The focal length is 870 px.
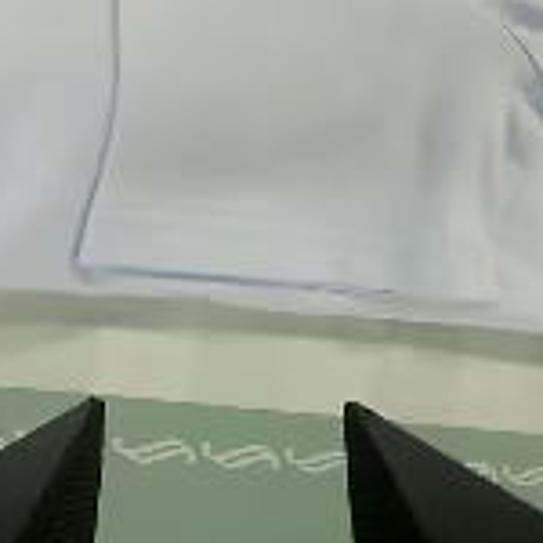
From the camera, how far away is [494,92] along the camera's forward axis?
1.256ft

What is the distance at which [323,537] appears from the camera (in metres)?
0.346

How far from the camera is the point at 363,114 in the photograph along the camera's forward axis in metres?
0.357

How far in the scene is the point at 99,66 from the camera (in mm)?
315

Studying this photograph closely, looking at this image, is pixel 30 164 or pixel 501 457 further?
pixel 501 457

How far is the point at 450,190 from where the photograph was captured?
37.3 centimetres

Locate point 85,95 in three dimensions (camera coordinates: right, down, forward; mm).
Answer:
(-67, -63, 312)

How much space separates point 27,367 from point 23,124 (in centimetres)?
8.5

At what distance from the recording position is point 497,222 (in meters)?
0.383

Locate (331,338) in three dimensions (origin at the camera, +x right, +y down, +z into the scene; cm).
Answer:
(2.4, 2.7, 34.9)

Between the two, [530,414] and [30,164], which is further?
[530,414]

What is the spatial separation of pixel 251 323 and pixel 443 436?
0.330 ft

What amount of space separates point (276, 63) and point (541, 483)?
0.217 m

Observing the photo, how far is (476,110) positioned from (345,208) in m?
0.077

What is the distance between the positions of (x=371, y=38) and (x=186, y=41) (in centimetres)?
7.9

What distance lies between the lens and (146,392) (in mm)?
319

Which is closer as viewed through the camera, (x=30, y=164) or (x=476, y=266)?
(x=30, y=164)

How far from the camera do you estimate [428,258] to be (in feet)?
1.208

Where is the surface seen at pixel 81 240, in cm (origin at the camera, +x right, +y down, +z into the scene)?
(-6.8, -1.1, 31.1)

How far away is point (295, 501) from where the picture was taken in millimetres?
341

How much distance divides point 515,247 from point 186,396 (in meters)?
0.162
